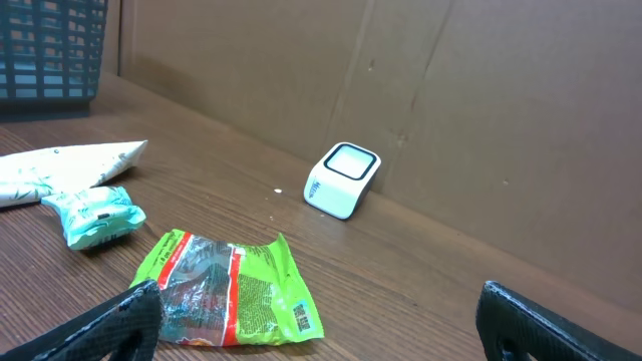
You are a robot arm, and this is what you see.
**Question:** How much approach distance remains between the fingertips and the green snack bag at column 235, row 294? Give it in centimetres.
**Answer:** 14.9

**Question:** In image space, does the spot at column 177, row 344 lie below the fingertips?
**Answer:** yes

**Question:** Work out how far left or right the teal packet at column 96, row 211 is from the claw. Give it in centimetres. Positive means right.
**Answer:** -21.8

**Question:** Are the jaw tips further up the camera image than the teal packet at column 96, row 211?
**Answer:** no

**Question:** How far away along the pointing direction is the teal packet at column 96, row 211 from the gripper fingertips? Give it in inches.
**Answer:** 7.9

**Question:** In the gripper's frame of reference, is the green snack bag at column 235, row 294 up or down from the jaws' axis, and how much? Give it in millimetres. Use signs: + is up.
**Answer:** -143

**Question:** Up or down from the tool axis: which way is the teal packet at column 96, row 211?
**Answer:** down

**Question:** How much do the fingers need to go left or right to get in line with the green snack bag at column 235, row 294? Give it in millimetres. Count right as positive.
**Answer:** -75

